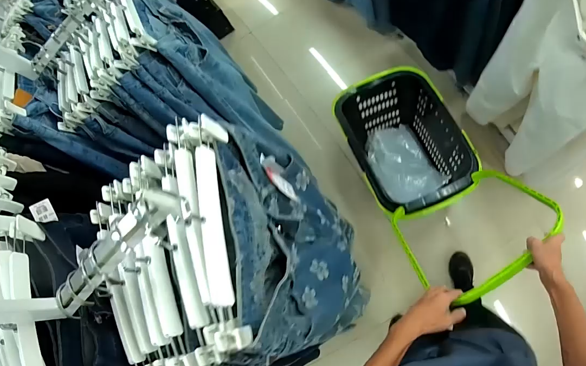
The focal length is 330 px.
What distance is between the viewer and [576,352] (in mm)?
300

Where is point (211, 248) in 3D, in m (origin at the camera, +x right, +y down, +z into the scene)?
(-0.094, 0.072, 0.370)

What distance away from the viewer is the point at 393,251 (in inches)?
54.36

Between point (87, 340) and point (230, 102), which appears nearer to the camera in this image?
point (87, 340)

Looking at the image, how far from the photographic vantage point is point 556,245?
1.561 ft

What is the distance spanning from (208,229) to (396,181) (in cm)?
120.2

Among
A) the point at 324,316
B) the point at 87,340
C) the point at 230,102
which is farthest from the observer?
the point at 230,102

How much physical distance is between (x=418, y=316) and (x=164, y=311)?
40.0 centimetres

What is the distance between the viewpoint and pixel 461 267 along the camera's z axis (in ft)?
4.051

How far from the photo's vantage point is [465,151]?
1.061 m

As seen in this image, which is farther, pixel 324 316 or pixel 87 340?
pixel 324 316

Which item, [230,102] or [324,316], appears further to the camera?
[230,102]

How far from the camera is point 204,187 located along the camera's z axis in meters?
0.399

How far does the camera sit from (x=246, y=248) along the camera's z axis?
43.4 cm

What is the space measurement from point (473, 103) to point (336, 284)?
115.7cm

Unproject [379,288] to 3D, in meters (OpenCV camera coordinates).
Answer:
(0.391, 0.470, 1.409)

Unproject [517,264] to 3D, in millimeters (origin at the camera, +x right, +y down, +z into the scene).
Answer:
(426, 135, 513)

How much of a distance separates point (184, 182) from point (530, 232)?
58.19 inches

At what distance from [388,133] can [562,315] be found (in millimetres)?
1259

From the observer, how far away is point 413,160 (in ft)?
4.883

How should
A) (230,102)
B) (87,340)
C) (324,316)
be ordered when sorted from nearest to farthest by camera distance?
(87,340) < (324,316) < (230,102)

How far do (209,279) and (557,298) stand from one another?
52.8cm

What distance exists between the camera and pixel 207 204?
1.277ft
